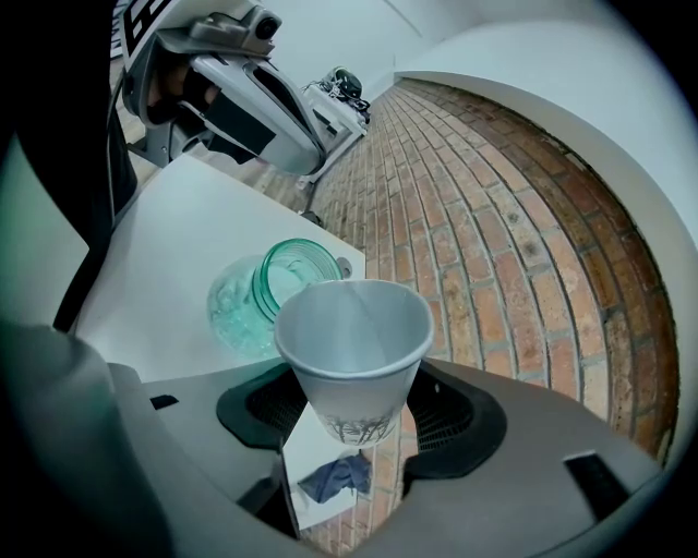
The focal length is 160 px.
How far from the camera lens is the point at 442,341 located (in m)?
0.295

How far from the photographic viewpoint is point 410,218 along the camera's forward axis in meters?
0.471

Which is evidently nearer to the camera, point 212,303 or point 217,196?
point 212,303

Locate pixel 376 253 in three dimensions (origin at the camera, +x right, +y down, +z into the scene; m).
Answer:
(0.063, -0.077, 0.525)

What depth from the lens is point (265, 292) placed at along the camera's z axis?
0.088 metres

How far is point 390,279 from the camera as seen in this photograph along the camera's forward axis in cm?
44.6

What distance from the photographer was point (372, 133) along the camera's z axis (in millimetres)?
1035

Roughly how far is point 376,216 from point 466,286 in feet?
1.360

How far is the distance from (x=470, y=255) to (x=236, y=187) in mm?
535

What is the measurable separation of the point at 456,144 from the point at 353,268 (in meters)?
0.562

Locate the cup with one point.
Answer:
[356, 347]

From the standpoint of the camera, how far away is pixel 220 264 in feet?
0.806

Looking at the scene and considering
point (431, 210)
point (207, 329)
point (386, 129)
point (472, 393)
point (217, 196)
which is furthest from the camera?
point (386, 129)

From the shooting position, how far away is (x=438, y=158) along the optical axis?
46.5 cm

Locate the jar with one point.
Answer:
[256,301]

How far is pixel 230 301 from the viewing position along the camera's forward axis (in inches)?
9.54

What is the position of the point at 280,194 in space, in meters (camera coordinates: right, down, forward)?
(-0.650, -0.704, 1.244)

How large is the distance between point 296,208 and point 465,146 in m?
1.288

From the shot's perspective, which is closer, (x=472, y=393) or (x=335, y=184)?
(x=472, y=393)
